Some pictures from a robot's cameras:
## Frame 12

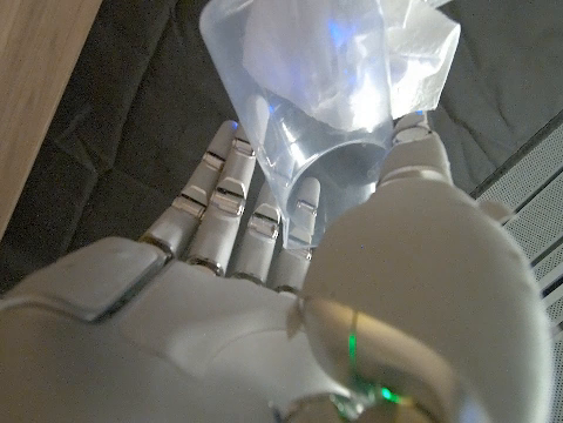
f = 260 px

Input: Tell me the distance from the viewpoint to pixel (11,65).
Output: 26.3 cm
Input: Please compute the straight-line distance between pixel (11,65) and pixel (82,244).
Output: 38.4 cm
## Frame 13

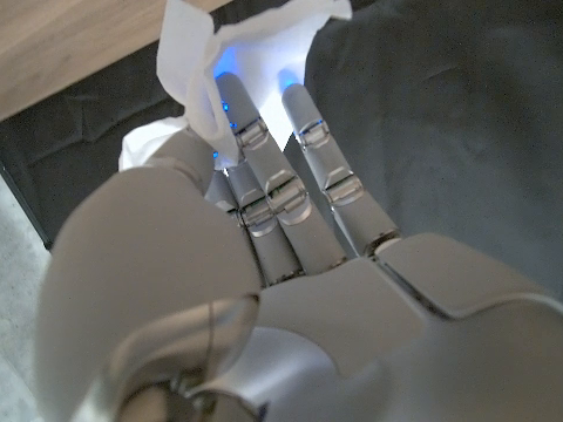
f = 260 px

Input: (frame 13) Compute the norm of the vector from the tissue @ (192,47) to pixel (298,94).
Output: 5.1 cm
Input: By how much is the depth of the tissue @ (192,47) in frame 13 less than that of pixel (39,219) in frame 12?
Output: 39.9 cm
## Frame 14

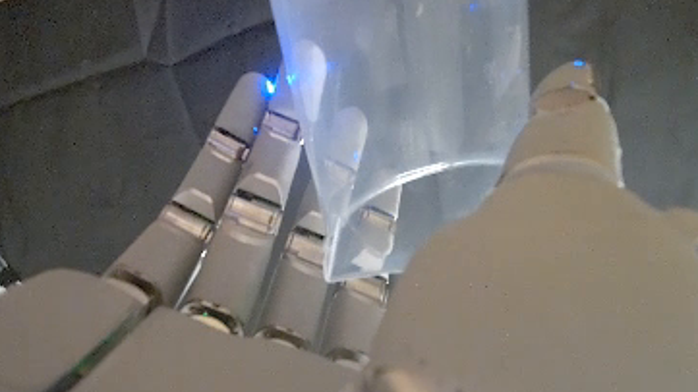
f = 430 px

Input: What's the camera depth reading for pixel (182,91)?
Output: 53.9 cm
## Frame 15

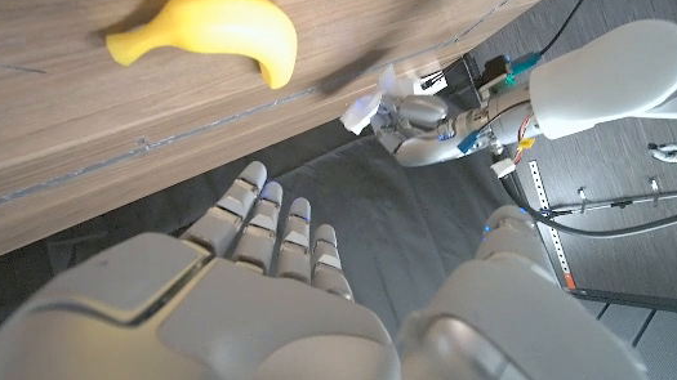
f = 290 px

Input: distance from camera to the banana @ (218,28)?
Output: 17.5 cm
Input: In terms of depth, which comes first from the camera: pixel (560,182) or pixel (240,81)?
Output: Pixel (240,81)
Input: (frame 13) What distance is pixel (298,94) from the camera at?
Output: 12.7 cm
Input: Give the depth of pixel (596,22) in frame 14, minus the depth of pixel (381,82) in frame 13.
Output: 13.2 cm
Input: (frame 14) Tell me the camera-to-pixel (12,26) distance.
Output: 51.6 cm
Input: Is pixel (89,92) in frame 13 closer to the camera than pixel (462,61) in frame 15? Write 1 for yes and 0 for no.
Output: 1
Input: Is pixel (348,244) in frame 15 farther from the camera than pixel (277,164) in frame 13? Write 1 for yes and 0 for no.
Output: 1
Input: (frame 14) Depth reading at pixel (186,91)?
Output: 53.9 cm
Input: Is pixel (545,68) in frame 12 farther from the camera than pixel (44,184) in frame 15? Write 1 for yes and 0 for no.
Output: 1
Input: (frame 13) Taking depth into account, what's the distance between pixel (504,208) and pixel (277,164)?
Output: 41.4 cm
